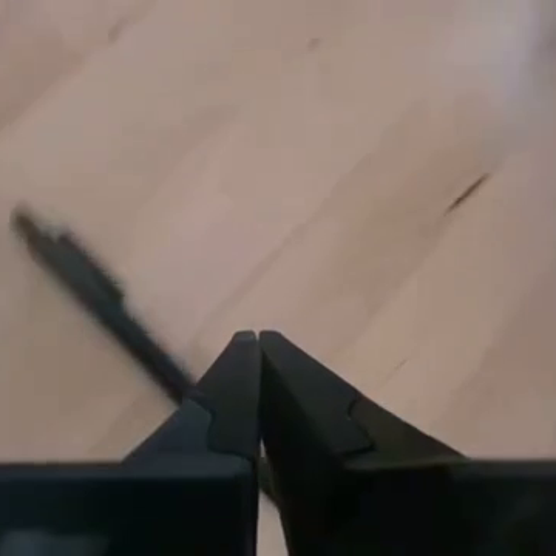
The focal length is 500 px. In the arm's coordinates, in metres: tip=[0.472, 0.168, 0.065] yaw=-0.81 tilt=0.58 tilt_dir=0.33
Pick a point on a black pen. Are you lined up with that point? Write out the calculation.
Black pen: pixel (98, 306)
Going straight down, the gripper lands at: (185, 359)
Gap right in the image ≈ -0.029 m
Gap up in the image ≈ 0.017 m
Image right, in the arm's axes = (cos(yaw), sin(yaw)) = (cos(-0.81), sin(-0.81)) = (0.689, -0.724)
Image up, in the arm's axes = (-sin(yaw), cos(yaw)) = (0.724, 0.689)
Move = gap right · image right + gap up · image up = -0.029 · (0.689, -0.724) + 0.017 · (0.724, 0.689) = (-0.008, 0.033) m
Goal = tip + move = (0.472, 0.168) + (-0.008, 0.033) = (0.464, 0.201) m
Length of the move = √((-0.008)² + 0.033²) = 0.034 m
Lined up (within 0.02 m)? 0.034 ≥ 0.02, so no
